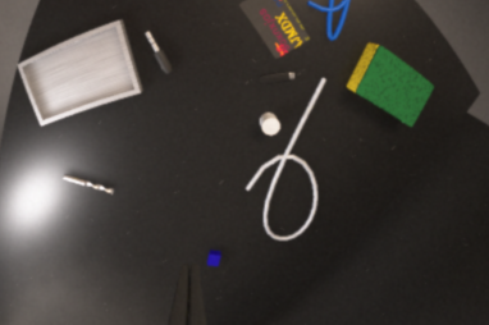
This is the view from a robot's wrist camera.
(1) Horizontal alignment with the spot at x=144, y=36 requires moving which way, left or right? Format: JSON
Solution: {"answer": "left"}
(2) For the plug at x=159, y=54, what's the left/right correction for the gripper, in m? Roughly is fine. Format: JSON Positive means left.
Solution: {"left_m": 0.05}
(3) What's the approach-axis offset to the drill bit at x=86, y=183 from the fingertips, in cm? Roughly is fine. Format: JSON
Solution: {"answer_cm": 27}
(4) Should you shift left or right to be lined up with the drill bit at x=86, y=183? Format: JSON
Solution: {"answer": "left"}
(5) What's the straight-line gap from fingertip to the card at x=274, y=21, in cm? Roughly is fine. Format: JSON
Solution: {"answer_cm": 32}
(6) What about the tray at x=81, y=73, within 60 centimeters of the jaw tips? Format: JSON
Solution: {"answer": true}
